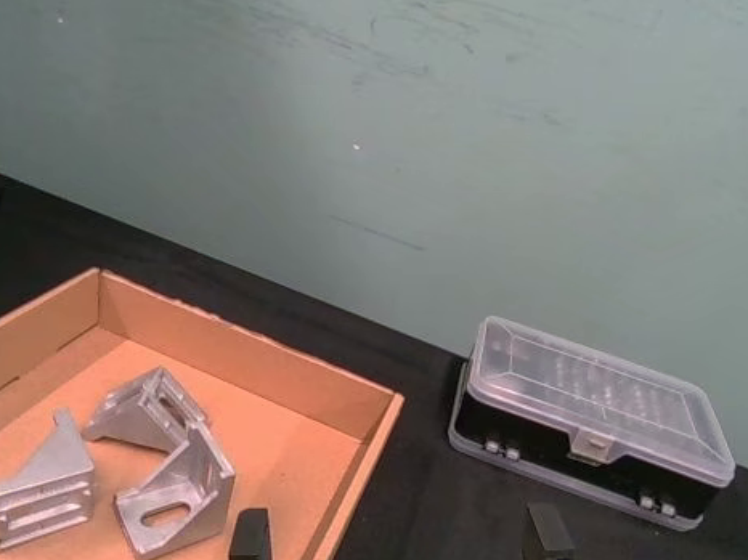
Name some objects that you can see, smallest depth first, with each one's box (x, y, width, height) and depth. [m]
- silver metal bracket: [83, 367, 126, 85], 0.311 m
- clear plastic case: [449, 316, 286, 214], 0.360 m

